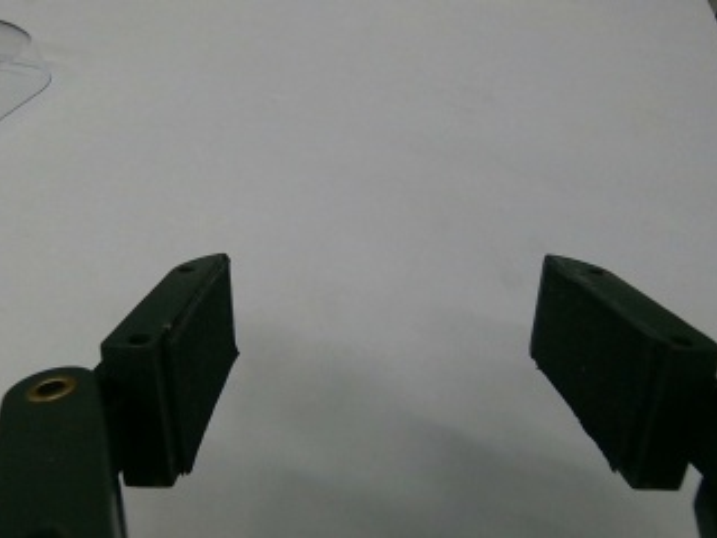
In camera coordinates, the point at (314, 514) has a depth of 0.108 metres.
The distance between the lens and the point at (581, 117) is 0.215 metres.
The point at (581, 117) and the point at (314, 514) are 0.193 metres apart.
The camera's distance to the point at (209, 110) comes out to 0.217 metres.
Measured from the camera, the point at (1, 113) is 0.215 metres away.
